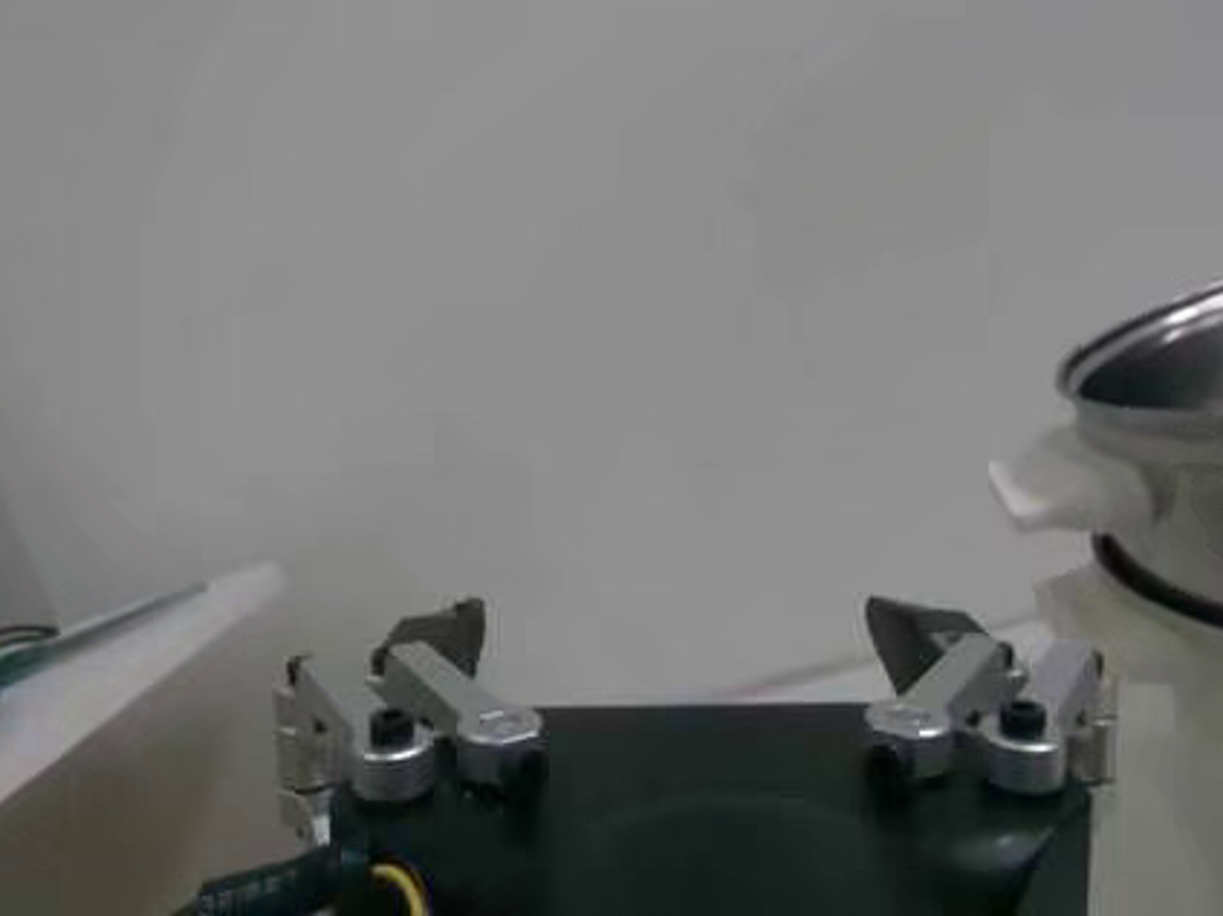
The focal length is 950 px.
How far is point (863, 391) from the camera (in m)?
0.665
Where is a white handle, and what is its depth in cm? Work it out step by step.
Position in the image: (1065, 486)
Opposite edges: (990, 479), (1140, 479)
Size in pixels = 1140 - 990 = 150 px
Physical size ~ 5.6 cm
Distance = focal length * physical size / size in pixels = 950 * 5.6 / 150 = 35.5 cm
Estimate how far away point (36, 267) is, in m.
0.720
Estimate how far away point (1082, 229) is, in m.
0.634
